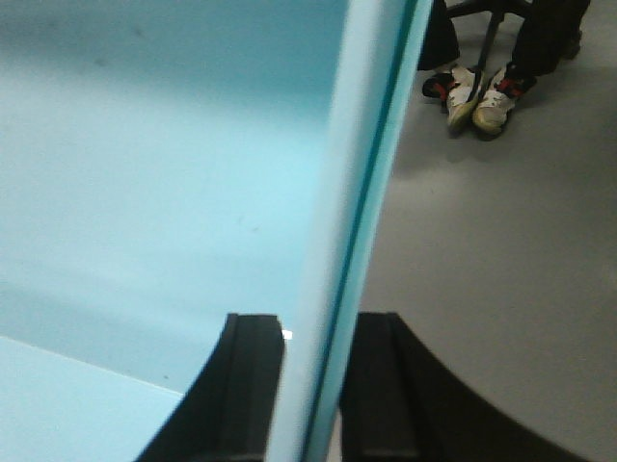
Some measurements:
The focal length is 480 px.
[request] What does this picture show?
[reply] It shows a close view of a dark gripper straddling the rim of a light blue container, with a grey floor and a person's feet in the background.
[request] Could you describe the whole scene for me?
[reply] A smooth, pale blue surface with a raised, rounded rim fills the left side of the view, looking like part of a bin or tub. Two dark gripper fingers reach in from the bottom, on either side of the rim. Beyond it is a plain grey floor, with someone's sneakers and dark trouser legs near a chair base at the top right.
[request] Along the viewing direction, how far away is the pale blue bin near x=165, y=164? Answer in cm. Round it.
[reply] 21
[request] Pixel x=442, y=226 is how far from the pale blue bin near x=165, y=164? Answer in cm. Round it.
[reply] 92
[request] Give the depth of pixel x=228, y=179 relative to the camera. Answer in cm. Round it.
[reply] 20
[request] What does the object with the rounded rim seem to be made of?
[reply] Smooth plastic, by the look of it.
